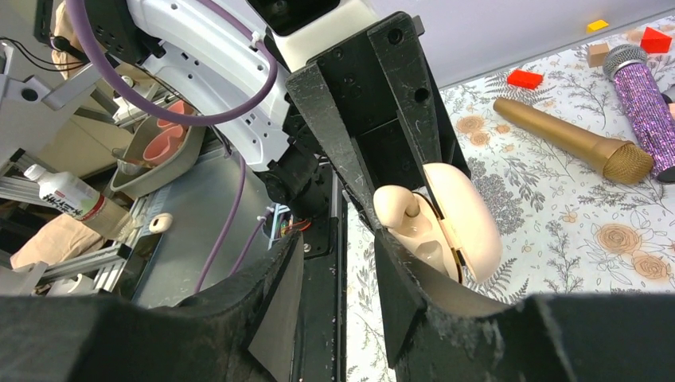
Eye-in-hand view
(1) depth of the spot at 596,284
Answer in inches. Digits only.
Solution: 14.6
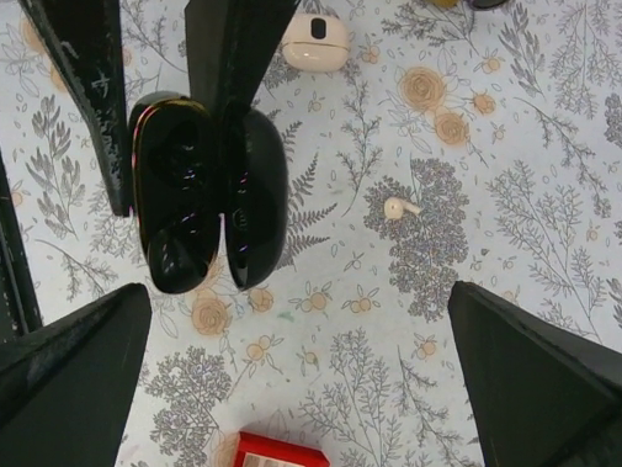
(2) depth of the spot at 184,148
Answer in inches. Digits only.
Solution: 5.6
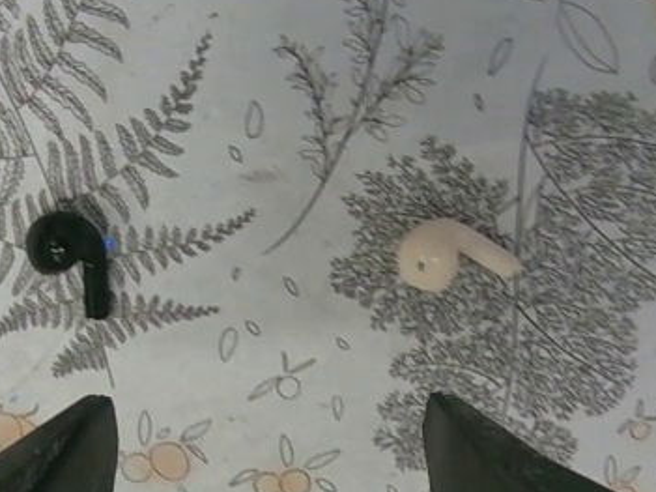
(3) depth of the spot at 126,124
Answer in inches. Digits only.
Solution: 7.7
